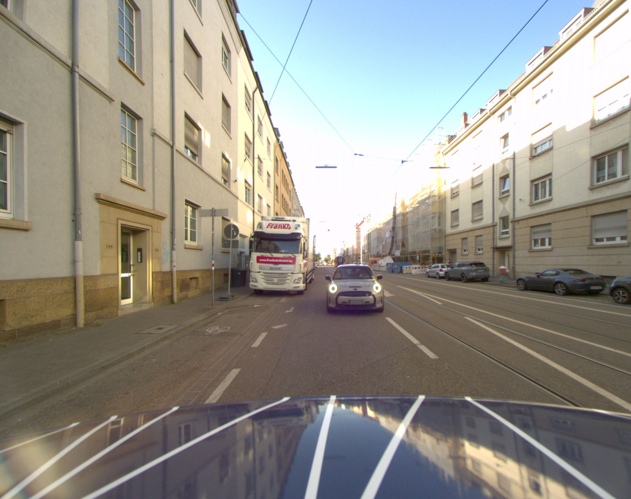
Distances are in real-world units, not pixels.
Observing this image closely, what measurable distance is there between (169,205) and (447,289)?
14.2m

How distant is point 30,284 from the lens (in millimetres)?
5089

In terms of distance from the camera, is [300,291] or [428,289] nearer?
[300,291]

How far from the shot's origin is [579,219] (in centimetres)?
1409

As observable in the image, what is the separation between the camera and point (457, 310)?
8.21 metres

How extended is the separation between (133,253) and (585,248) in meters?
21.2

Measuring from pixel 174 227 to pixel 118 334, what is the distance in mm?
4672

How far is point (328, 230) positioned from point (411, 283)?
55.2 ft

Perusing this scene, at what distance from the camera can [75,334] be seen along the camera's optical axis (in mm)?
5702

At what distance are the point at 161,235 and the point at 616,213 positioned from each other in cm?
2064

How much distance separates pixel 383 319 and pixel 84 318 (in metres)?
7.11

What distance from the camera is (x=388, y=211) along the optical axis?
50373 mm

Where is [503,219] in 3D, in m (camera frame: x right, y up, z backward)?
(15.59, 2.49, -20.71)

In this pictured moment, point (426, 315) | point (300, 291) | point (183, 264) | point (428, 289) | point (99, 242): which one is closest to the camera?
point (99, 242)

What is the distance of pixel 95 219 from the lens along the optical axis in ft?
21.4

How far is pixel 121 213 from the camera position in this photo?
7.29m

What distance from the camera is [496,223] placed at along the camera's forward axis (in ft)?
69.3

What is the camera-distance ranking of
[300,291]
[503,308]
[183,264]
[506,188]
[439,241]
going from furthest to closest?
[439,241]
[506,188]
[300,291]
[183,264]
[503,308]

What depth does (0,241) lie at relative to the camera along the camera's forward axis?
4.70m

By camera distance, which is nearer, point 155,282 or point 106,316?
point 106,316

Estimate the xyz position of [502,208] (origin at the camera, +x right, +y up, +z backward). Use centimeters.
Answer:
(1540, 335, -2058)

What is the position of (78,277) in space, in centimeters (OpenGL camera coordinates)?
(-500, -61, -594)
